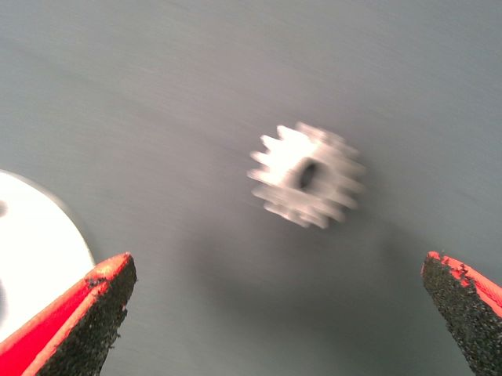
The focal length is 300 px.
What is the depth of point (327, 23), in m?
0.144
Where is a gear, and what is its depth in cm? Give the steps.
Pixel: (307, 174)
Edges: (286, 219), (325, 131)
Span in pixels = √((325 − 286)² + (219 − 131)²) = 96 px
Actual span ≈ 4.2 cm
Distance from the camera = focal length × actual span / span in pixels = 300 × 4.2 / 96 = 13.1 cm
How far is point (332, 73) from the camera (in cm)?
14.7
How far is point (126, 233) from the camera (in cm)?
15.9
